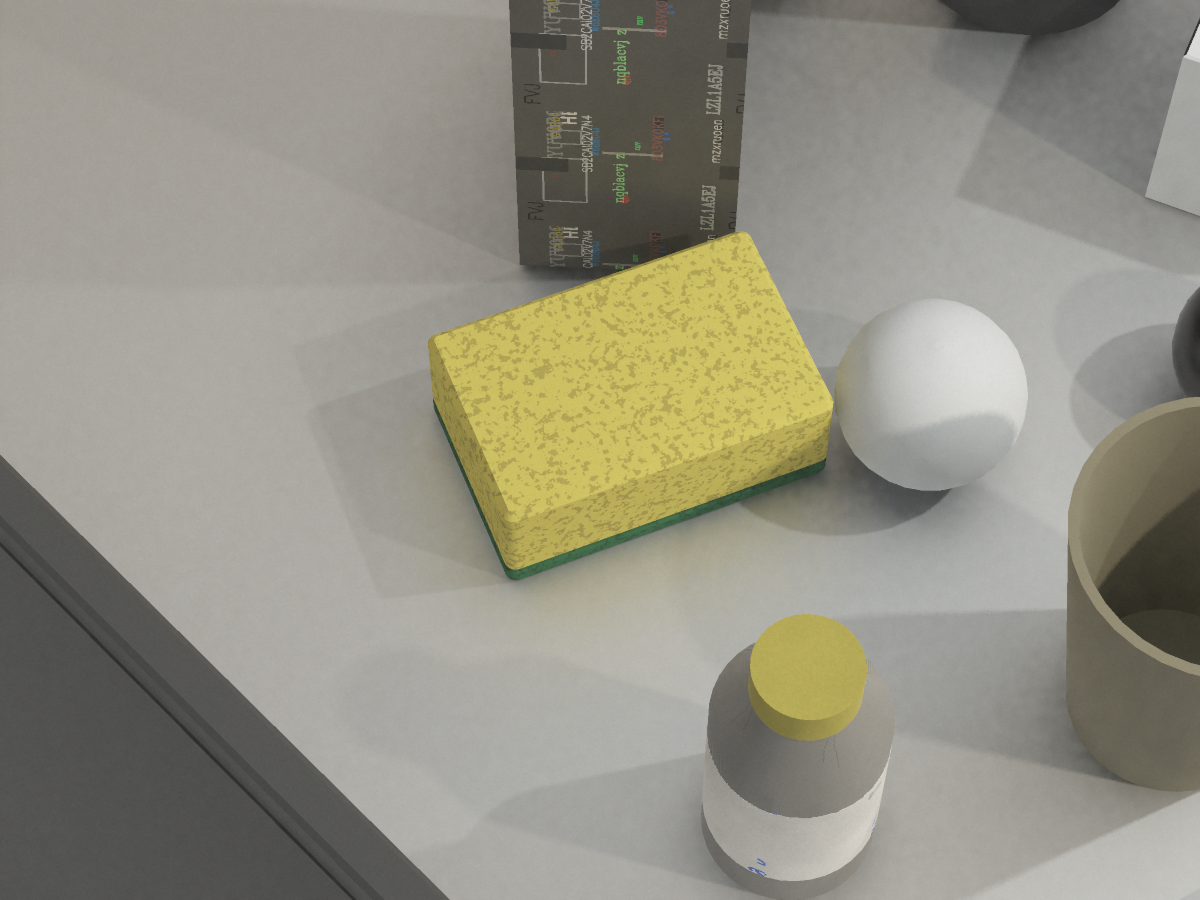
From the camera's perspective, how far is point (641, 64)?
2.930 ft

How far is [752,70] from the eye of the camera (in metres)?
1.03

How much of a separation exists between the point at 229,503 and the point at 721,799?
190 millimetres

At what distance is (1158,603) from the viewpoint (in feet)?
3.04

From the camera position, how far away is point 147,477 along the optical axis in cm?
95.4

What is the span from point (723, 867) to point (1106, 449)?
16.2 centimetres

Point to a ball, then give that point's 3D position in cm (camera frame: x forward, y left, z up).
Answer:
[931, 394], at (90.7, -9.5, 1.6)

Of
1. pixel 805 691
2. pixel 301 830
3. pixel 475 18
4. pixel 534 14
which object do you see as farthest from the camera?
pixel 475 18

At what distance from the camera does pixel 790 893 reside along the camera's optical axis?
2.900 feet

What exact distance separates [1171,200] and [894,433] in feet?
0.48

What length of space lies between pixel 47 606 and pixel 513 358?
1.437ft

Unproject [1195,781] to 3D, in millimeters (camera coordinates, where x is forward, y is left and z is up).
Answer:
(896, -169, -94)

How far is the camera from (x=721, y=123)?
0.92 meters

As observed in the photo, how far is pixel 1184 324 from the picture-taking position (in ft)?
3.07

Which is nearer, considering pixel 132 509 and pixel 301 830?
pixel 301 830

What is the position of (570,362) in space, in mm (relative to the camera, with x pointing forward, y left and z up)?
(927, 9, 26)

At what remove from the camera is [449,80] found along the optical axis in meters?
1.02

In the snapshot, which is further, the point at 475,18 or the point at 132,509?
the point at 475,18
